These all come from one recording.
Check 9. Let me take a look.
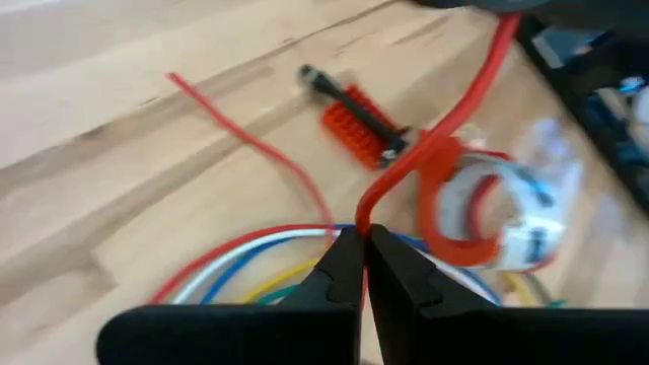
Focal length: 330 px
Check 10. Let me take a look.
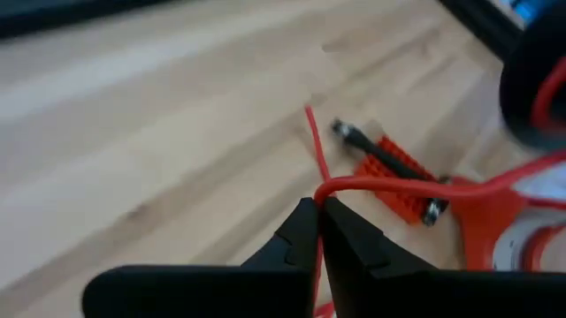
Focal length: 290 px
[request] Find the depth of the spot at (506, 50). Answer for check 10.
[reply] Approximately 397 mm
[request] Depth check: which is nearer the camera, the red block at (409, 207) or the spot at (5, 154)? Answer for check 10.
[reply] The spot at (5, 154)
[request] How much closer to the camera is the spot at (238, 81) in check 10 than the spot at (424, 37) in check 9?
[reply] 132 mm
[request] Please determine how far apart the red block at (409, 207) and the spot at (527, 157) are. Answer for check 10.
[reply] Approximately 215 mm
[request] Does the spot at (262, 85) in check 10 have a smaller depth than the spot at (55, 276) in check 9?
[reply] No
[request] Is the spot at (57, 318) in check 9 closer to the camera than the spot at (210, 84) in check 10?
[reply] Yes
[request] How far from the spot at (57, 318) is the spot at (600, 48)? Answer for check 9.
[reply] Approximately 583 mm
